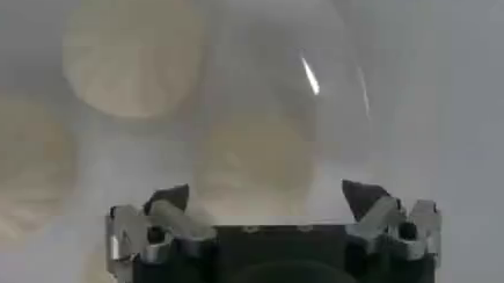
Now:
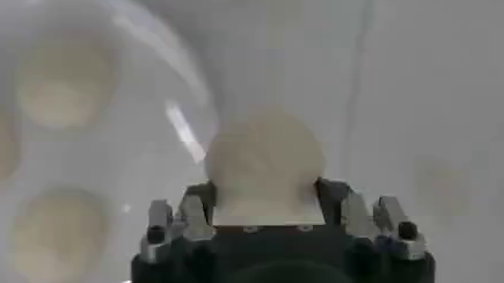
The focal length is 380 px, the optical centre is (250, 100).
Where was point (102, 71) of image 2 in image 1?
[191, 25]
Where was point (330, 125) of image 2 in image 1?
out of view
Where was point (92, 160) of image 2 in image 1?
[188, 165]
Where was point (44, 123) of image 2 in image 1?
[114, 113]
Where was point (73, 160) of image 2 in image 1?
[161, 167]
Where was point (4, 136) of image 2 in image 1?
[57, 137]
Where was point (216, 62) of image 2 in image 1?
[352, 1]
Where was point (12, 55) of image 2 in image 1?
[55, 10]
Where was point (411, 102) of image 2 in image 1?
out of view
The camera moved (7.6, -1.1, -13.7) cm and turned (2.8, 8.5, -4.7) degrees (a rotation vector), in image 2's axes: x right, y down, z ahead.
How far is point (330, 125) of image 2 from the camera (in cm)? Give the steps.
Same point in image 1: out of view, so can't triangulate
Depth ≈ 49.0 cm
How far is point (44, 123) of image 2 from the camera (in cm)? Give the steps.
Same point in image 1: (114, 113)
Lens distortion: small
With the camera's turn undone = (114, 113) rotated by (-2.8, -8.5, 4.7) degrees = (45, 119)
Parallax in y = 119 − 123 = -4 px, too small to triangulate
Depth ≈ 34.7 cm
